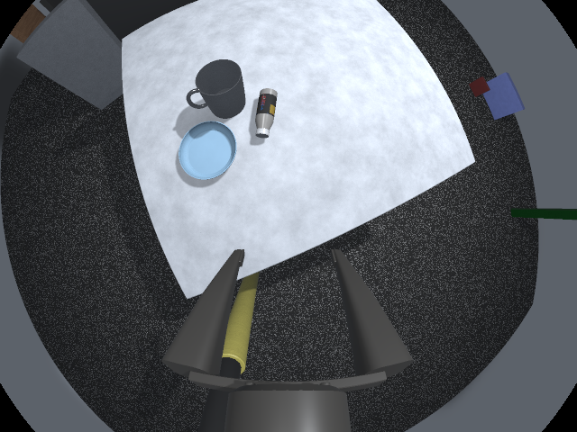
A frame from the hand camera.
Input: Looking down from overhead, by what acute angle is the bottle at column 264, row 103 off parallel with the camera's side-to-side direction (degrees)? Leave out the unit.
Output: 84
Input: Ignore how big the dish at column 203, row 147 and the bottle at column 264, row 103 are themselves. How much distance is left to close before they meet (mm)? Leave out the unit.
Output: 45
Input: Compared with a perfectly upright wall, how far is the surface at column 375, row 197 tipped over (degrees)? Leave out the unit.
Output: 90
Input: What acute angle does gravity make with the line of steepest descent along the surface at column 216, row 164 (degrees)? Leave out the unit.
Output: 90
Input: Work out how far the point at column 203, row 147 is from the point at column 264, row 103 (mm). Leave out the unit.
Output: 173
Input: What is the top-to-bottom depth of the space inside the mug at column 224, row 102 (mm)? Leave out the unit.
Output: 114
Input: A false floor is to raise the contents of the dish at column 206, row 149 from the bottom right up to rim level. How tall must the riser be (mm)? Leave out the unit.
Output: 22
